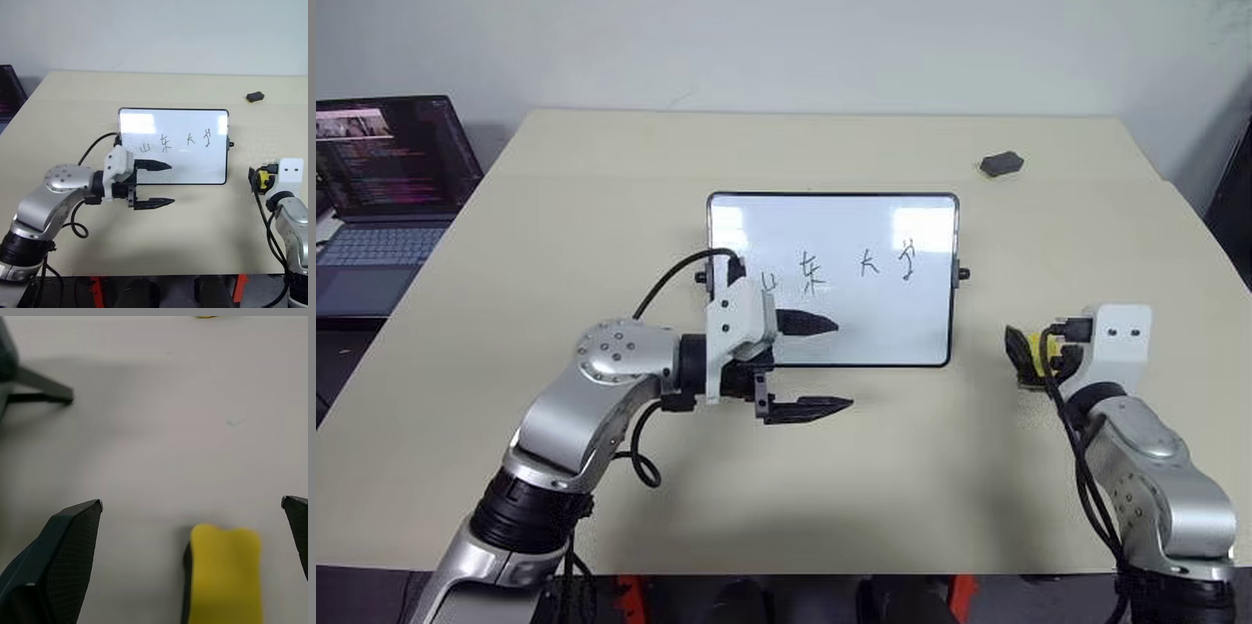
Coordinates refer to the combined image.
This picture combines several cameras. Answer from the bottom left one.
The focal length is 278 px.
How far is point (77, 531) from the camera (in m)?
0.077
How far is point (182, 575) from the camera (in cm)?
13.6
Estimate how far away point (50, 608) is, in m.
0.062
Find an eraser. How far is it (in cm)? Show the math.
Location: (224, 586)
Edge pixels: (184, 588), (261, 588)
Size in the image = 261 − 184 = 77 px
True size ≈ 3.5 cm
Depth = focal length × true size ÷ size in the image = 278 × 3.5 ÷ 77 = 12.6 cm
